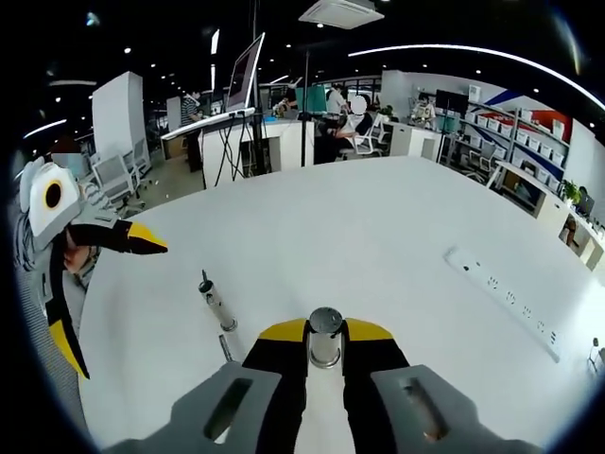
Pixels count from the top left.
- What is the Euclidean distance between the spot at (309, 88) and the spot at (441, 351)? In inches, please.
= 71.4
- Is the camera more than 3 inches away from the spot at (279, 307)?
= yes
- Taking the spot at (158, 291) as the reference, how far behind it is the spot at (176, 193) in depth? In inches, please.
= 80.9
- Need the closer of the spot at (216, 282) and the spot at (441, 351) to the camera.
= spot at (441, 351)
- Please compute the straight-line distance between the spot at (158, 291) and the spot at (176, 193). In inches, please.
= 107.8
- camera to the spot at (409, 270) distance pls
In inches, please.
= 9.3
